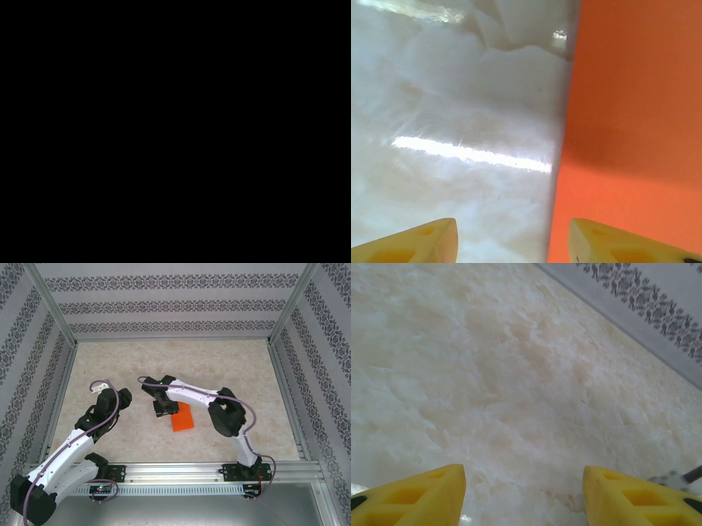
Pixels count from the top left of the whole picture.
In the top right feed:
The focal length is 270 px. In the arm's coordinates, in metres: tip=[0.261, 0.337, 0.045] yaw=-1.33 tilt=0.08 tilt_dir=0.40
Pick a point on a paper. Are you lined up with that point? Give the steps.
Paper: at (647, 100)
Where the gripper would land: (514, 173)
Gap right in the picture ~ 0.058 m
Gap up in the picture ~ 0.037 m
Picture right, in the arm's axes = (cos(yaw), sin(yaw)) = (cos(-1.33), sin(-1.33)) = (0.238, -0.971)
Picture up, in the arm's axes = (-sin(yaw), cos(yaw)) = (0.971, 0.238)
Move = gap right * picture right + gap up * picture up = 0.058 * (0.238, -0.971) + 0.037 * (0.971, 0.238) = (0.050, -0.048) m
Goal = tip + move = (0.261, 0.337) + (0.050, -0.048) = (0.311, 0.289) m
Length of the move = sqrt(0.050**2 + (-0.048)**2) = 0.069 m
Lined up (within 0.02 m)? 0.069 >= 0.02, so no
